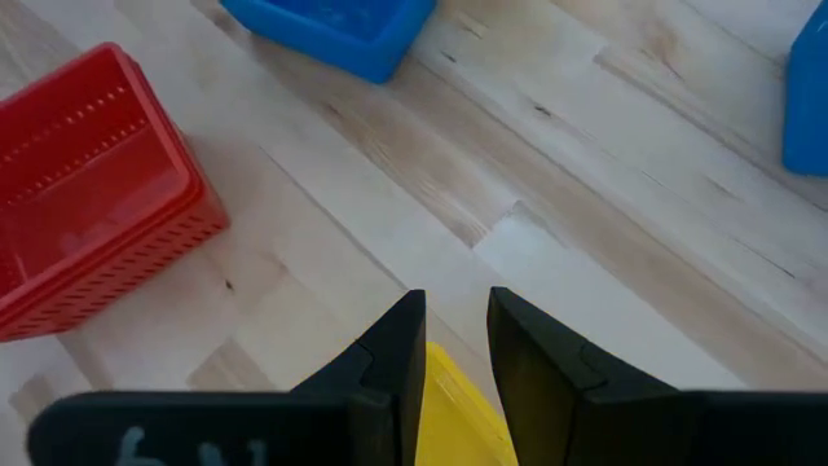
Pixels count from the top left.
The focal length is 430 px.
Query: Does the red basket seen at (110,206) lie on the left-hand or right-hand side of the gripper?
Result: Left
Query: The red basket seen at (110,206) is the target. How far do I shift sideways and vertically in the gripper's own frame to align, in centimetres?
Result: Left 22.1 cm, down 2.7 cm
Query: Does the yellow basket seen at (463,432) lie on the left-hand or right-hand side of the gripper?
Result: Right
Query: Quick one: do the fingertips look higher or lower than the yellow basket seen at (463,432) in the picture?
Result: Higher
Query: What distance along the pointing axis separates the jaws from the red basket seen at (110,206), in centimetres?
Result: Roughly 18.1 cm
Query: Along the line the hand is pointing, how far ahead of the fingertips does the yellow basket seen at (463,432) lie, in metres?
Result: Roughly 0.081 m
